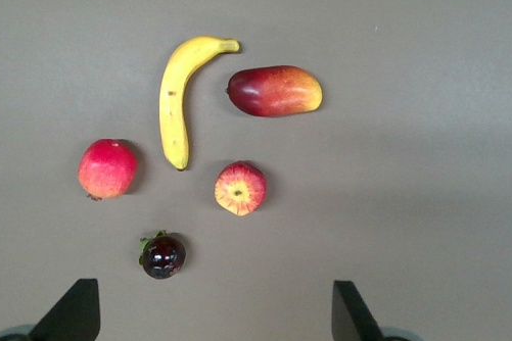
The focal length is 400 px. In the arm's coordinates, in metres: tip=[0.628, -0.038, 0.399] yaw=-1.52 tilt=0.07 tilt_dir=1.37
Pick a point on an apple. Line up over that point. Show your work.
Apple: pixel (240, 187)
Going straight down, the gripper lands at: (251, 181)
Gap right in the picture ≈ -0.013 m
Gap up in the picture ≈ -0.007 m
Picture right, in the arm's axes = (cos(yaw), sin(yaw)) = (cos(-1.52), sin(-1.52)) = (0.051, -0.999)
Picture up, in the arm's axes = (-sin(yaw), cos(yaw)) = (0.999, 0.051)
Move = gap right × picture right + gap up × picture up = -0.013 × (0.051, -0.999) + (-0.007) × (0.999, 0.051) = (-0.008, 0.013) m
Goal = tip + move = (0.628, -0.038) + (-0.008, 0.013) = (0.620, -0.025) m
Length of the move = √((-0.008)² + 0.013²) = 0.015 m
Lined up already (within 0.02 m)? 0.015 < 0.02, so yes
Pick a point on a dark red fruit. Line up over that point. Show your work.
Dark red fruit: pixel (163, 253)
Going straight down, the gripper lands at: (251, 181)
Gap right in the picture ≈ -0.123 m
Gap up in the picture ≈ -0.102 m
Picture right, in the arm's axes = (cos(yaw), sin(yaw)) = (cos(-1.52), sin(-1.52)) = (0.051, -0.999)
Picture up, in the arm's axes = (-sin(yaw), cos(yaw)) = (0.999, 0.051)
Move = gap right × picture right + gap up × picture up = -0.123 × (0.051, -0.999) + (-0.102) × (0.999, 0.051) = (-0.108, 0.118) m
Goal = tip + move = (0.628, -0.038) + (-0.108, 0.118) = (0.520, 0.080) m
Length of the move = √((-0.108)² + 0.118²) = 0.160 m
Lined up already (within 0.02 m)? 0.160 ≥ 0.02, so no
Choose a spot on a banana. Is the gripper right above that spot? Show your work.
Banana: pixel (197, 50)
Going straight down, the gripper lands at: (251, 181)
Gap right in the picture ≈ -0.069 m
Gap up in the picture ≈ 0.171 m
Picture right, in the arm's axes = (cos(yaw), sin(yaw)) = (cos(-1.52), sin(-1.52)) = (0.051, -0.999)
Picture up, in the arm's axes = (-sin(yaw), cos(yaw)) = (0.999, 0.051)
Move = gap right × picture right + gap up × picture up = -0.069 × (0.051, -0.999) + 0.171 × (0.999, 0.051) = (0.167, 0.078) m
Goal = tip + move = (0.628, -0.038) + (0.167, 0.078) = (0.795, 0.040) m
Length of the move = √(0.167² + 0.078²) = 0.184 m
Lined up (within 0.02 m)? 0.184 ≥ 0.02, so no
